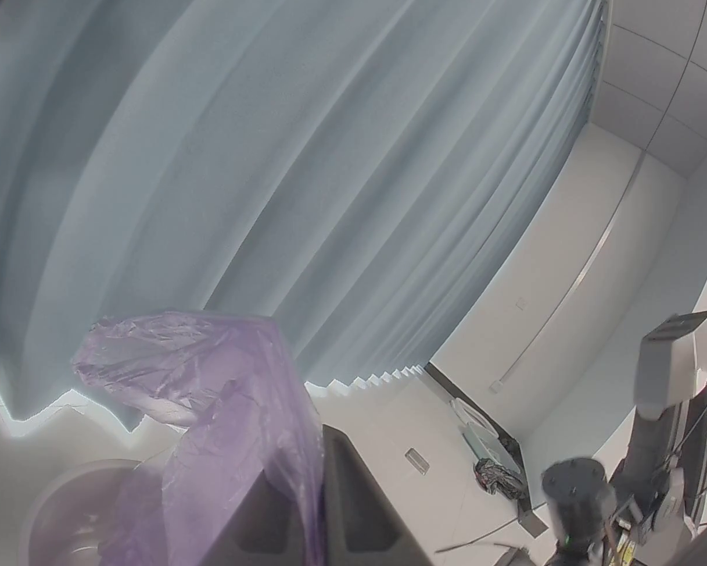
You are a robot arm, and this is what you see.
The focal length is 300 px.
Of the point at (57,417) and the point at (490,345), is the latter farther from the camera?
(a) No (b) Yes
b
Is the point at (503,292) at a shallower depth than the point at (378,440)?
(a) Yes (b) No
b
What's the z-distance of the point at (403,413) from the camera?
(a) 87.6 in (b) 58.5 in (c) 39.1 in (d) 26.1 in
b
